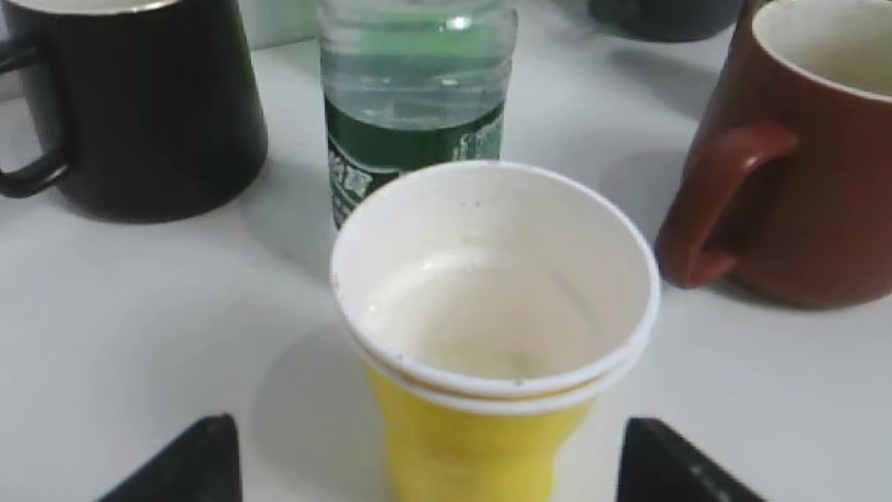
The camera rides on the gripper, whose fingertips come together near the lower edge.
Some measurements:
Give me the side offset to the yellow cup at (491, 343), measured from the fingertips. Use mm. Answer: right: 18
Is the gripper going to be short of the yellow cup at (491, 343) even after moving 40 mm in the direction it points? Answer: Yes.
